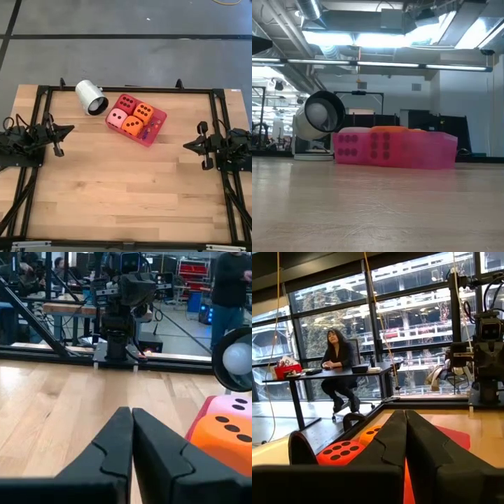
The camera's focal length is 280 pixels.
What is the distance between the camera and the pink die near (237, 408), in centimetres? Round it. Just the number.
39
Between point (63, 466) and point (165, 488), what's closest to the camera?
point (165, 488)
How far is point (101, 391) from me, looking through this camera, in centimetres? Round it. Just the number.
61
Could you tell me how far apart the pink die near (237, 408) and point (165, 488) really are, in centimetres? Round it. Just the number.
35
how far between point (90, 368) and point (133, 291)
Use centimetres. Round it. Just the number.
26
Which is more close to camera, point (116, 425) or point (205, 263)?
point (116, 425)
What's the camera's distance to point (90, 368), in centimetres? Round it. Just the number.
74
